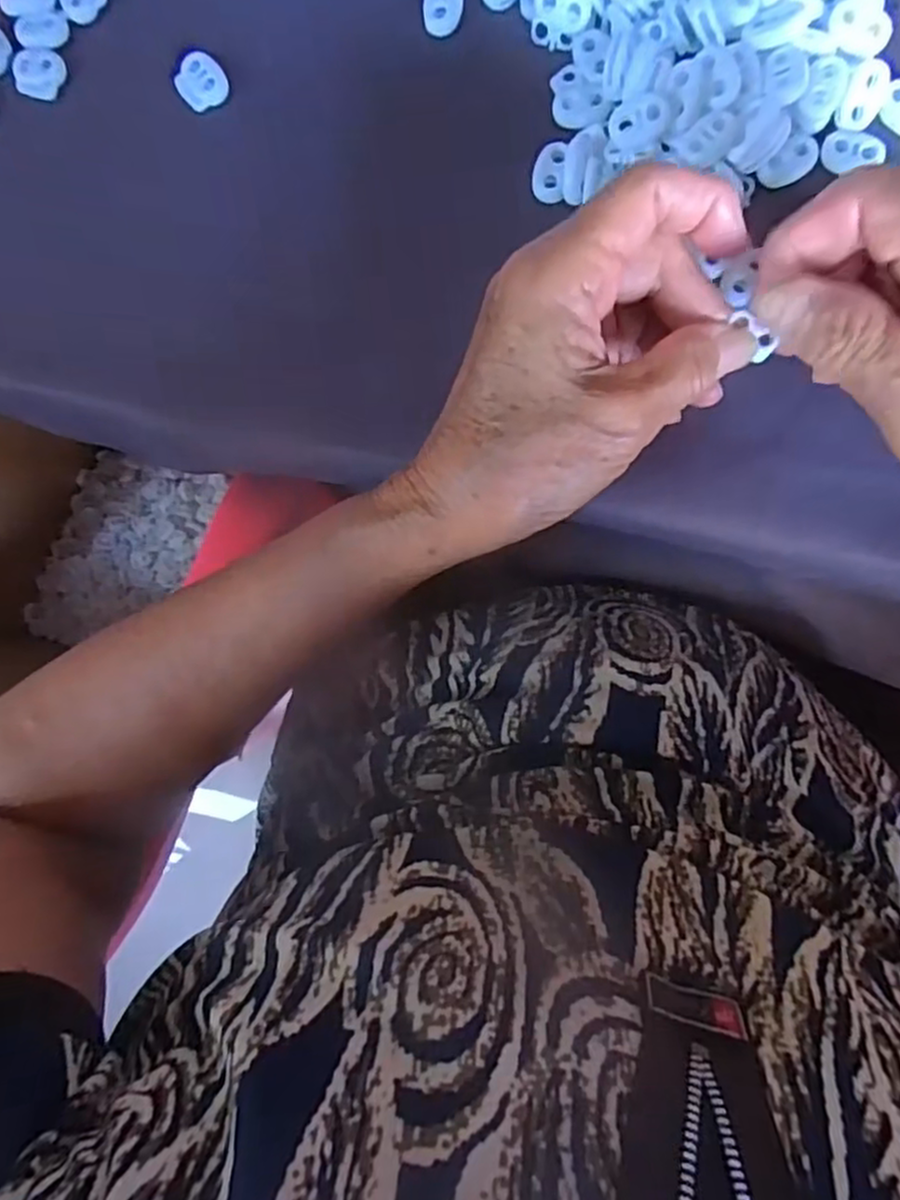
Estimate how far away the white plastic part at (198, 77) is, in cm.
29.6
